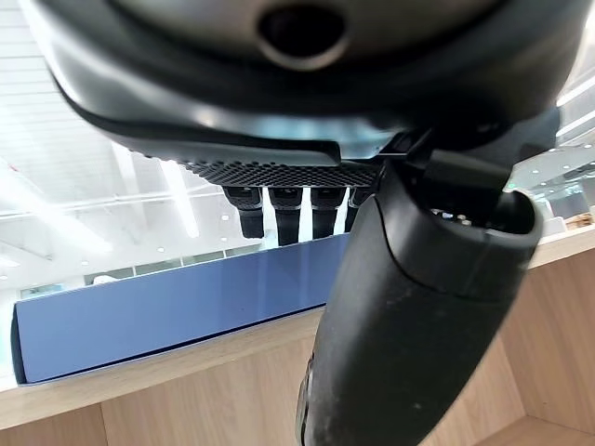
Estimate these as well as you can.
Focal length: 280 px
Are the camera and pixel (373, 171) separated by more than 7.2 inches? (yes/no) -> no
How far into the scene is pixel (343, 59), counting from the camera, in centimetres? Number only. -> 4.5
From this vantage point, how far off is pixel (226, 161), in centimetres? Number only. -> 6.7
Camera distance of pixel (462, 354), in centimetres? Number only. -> 6.5
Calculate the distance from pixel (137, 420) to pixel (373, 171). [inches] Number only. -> 15.5
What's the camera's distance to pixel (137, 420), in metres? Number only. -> 0.321
